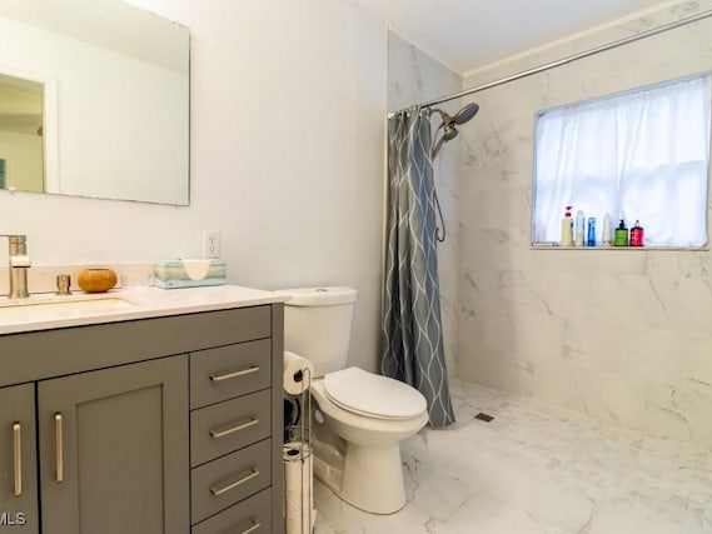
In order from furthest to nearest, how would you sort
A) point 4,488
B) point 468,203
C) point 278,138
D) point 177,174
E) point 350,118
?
point 468,203
point 350,118
point 278,138
point 177,174
point 4,488

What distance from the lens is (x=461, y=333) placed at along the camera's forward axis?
2.86 metres

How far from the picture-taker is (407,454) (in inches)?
73.3

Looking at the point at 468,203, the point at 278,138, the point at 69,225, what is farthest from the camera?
the point at 468,203

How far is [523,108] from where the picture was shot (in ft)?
8.31

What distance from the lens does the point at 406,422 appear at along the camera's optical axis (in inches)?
54.0

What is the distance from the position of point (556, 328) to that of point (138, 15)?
8.83 feet

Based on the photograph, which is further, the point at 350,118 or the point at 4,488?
the point at 350,118

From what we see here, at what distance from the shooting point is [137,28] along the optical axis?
1.33 m

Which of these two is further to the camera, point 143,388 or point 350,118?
point 350,118

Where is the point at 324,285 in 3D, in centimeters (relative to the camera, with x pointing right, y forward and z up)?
(-17, 197, -10)

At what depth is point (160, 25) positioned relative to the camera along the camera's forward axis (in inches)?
53.9

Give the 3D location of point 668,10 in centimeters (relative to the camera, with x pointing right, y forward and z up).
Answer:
(164, 204, 135)

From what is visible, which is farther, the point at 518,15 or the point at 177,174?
the point at 518,15

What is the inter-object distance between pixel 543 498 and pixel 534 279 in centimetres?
135

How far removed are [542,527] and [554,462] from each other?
1.69 feet

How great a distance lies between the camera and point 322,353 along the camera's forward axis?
1653mm

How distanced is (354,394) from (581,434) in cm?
148

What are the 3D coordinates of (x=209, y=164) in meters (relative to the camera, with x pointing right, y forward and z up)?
(-0.61, 1.51, 0.42)

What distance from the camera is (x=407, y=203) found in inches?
83.4

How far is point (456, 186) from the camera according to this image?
283 centimetres

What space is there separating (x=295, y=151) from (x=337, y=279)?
2.29 feet

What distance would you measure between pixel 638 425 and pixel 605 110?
1.82 meters
